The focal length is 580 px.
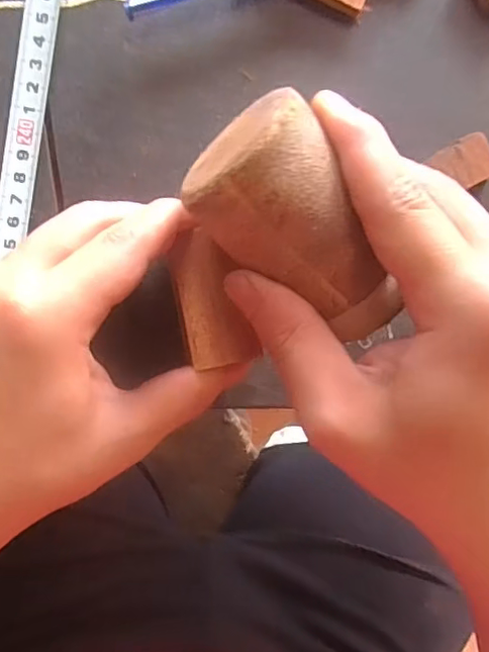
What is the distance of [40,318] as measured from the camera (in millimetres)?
176

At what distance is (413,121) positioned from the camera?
28.9 centimetres

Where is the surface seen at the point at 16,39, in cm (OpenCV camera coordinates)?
(-10.1, -12.6, 25.9)

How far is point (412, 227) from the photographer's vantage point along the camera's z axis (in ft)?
0.562

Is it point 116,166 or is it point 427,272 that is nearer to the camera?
point 427,272

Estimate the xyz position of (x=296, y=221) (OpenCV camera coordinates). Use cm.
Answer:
(1.5, -3.1, 17.9)

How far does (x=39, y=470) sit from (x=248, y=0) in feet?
0.743

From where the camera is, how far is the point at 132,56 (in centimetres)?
26.8

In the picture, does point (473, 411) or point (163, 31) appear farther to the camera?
point (163, 31)

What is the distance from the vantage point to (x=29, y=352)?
0.575ft

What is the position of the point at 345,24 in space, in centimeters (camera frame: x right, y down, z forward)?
(4.6, -13.8, 28.4)

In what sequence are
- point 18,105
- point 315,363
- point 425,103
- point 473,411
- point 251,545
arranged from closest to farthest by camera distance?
point 473,411, point 315,363, point 18,105, point 425,103, point 251,545

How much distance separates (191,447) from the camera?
1.773 feet

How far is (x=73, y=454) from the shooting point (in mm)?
189

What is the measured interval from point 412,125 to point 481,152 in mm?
33

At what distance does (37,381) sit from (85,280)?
3.6 cm

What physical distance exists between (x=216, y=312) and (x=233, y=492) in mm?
353

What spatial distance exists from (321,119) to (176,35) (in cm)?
12.4

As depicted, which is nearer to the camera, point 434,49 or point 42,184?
point 42,184

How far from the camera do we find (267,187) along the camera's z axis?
17.3 cm

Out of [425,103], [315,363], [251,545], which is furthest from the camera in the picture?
[251,545]

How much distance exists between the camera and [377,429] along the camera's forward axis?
17.8 cm
